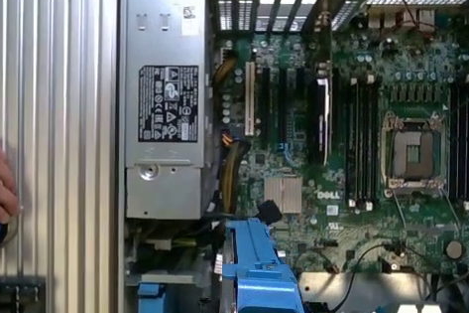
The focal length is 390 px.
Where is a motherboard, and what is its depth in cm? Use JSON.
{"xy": [362, 120], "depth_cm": 46.3}
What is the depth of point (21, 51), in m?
0.51
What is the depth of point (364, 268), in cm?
47.3
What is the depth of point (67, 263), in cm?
50.8
